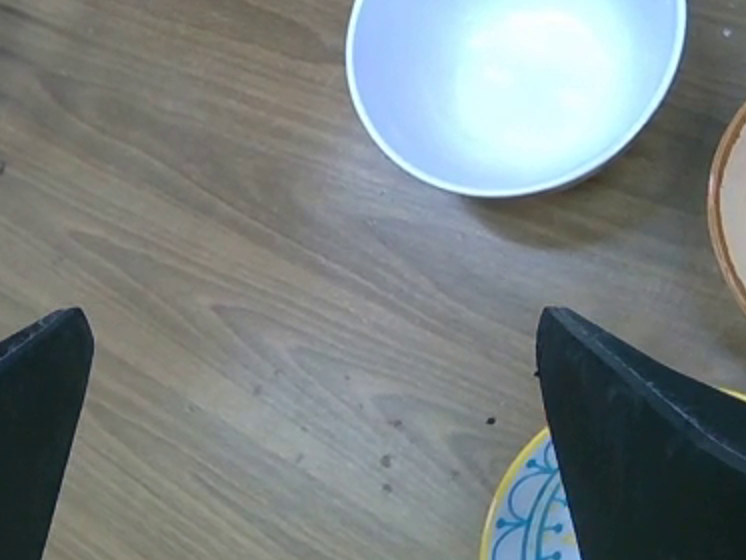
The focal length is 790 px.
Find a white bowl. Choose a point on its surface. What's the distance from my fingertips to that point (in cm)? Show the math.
Where the fingertips would meet: at (309, 328), depth ≈ 14.9 cm
White bowl: at (521, 19), depth ≈ 31.8 cm
Ahead = object depth - fingertip depth = 31.8 - 14.9 = 16.9 cm
Right of the fingertips ≈ 7.9 cm
Down from the fingertips ≈ -10.3 cm
Distance = sqrt(ahead^2 + right^2 + down^2) = sqrt(16.9^2 + 7.9^2 + (-10.3)^2) = 21.3 cm
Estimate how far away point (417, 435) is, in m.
0.32
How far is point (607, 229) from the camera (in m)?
0.30
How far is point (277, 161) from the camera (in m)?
0.37
